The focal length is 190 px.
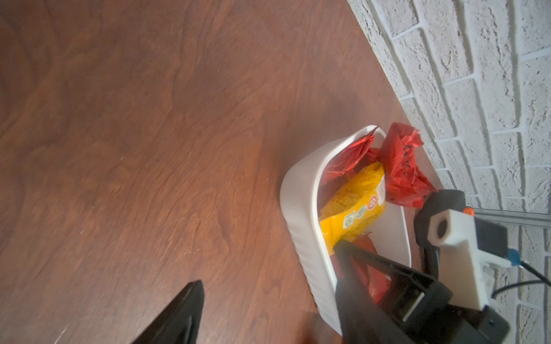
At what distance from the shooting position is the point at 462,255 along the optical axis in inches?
6.93

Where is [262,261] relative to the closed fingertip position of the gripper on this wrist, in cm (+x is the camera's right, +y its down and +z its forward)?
(-1.2, 4.1, 11.8)

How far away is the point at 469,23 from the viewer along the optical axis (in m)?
0.292

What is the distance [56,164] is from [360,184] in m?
0.262

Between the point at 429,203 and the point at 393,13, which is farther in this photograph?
the point at 429,203

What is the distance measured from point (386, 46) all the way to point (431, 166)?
352 mm

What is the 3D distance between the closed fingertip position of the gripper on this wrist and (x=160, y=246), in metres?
0.110

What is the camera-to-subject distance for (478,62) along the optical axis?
1.080 feet

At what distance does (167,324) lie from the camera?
0.204 ft

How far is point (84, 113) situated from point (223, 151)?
0.099 metres

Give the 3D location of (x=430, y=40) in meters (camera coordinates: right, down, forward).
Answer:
(0.269, -0.214, 0.328)

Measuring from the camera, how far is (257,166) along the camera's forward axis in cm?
20.9

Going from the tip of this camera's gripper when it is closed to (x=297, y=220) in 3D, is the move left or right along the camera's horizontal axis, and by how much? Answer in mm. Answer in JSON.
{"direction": "right", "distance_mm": 27}

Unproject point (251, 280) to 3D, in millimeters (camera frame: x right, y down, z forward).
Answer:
(-22, 107, 206)

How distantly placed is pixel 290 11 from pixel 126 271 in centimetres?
30.5

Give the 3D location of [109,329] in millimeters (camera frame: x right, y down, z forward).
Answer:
(-118, 105, 138)

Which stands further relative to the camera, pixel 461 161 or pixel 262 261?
pixel 461 161

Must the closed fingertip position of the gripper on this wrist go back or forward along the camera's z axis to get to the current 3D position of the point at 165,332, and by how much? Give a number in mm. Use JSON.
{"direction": "back", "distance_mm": 36}

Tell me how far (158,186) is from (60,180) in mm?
55

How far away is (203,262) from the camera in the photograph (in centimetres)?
17.6

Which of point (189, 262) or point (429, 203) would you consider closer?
point (189, 262)

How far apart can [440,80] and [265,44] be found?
37.2 cm

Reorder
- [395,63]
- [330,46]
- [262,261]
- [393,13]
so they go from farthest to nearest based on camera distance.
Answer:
[395,63] > [393,13] > [330,46] > [262,261]

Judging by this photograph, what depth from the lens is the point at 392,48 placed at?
359 mm

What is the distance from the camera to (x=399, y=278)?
18.2 cm

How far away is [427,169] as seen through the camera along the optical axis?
51.6 cm

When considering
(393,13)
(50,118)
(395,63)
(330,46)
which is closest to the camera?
(50,118)
